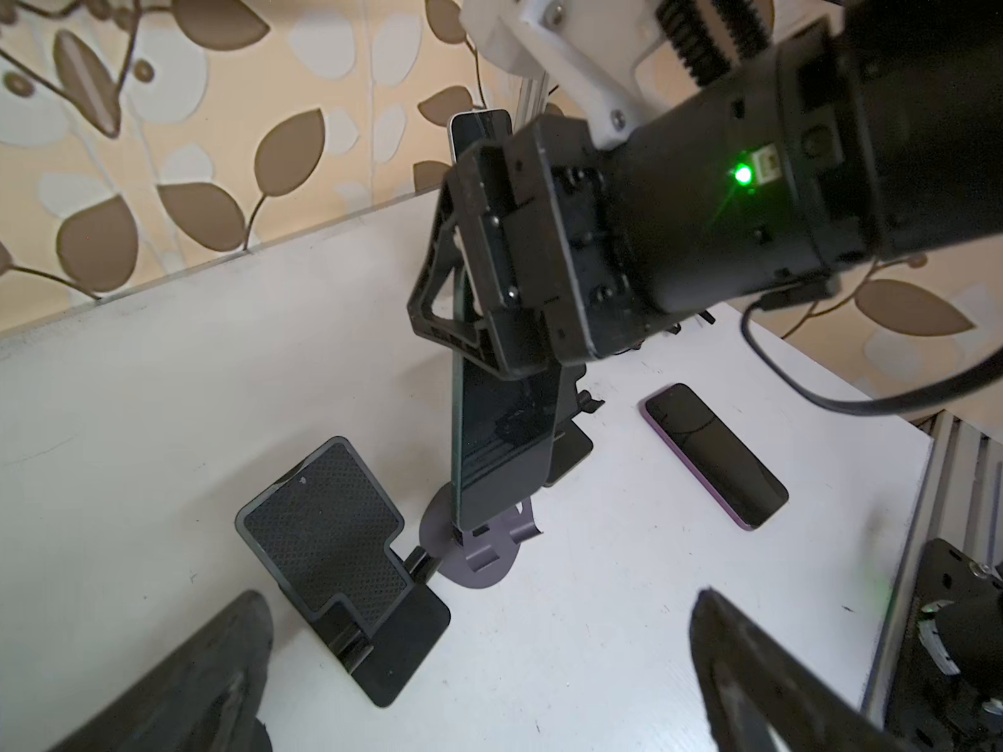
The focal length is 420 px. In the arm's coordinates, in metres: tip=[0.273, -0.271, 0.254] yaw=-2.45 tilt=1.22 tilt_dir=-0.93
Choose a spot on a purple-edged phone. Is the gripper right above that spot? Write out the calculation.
Purple-edged phone: pixel (736, 479)
Spot straight below the gripper: (425, 735)
Offset right in the image ≈ 0.288 m
Offset up in the image ≈ 0.183 m
Image right, in the arm's axes = (cos(yaw), sin(yaw)) = (cos(-2.45), sin(-2.45)) = (-0.770, -0.638)
Image up, in the arm's axes = (-sin(yaw), cos(yaw)) = (0.638, -0.770)
Move = offset right · image right + offset up · image up = 0.288 · (-0.770, -0.638) + 0.183 · (0.638, -0.770) = (-0.105, -0.325) m
Target = tip + move = (0.273, -0.271) + (-0.105, -0.325) = (0.168, -0.596) m
Length of the move = √((-0.105)² + (-0.325)²) = 0.342 m
Lined up (within 0.02 m)? 0.342 ≥ 0.02, so no
